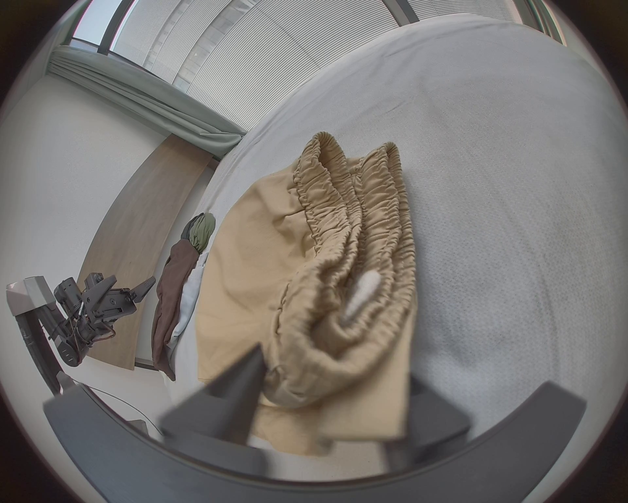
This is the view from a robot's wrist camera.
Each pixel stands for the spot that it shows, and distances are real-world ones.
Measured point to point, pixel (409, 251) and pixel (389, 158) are 7.8 cm apart.
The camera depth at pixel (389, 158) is 12.0 cm.
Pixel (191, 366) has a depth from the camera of 22.7 cm.
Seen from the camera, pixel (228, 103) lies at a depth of 86.0 cm.
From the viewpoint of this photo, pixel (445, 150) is 9.1 cm away.
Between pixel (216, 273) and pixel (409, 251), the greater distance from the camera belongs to pixel (216, 273).
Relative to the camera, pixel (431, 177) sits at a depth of 9.4 cm.
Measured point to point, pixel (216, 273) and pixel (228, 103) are 132.5 cm apart.
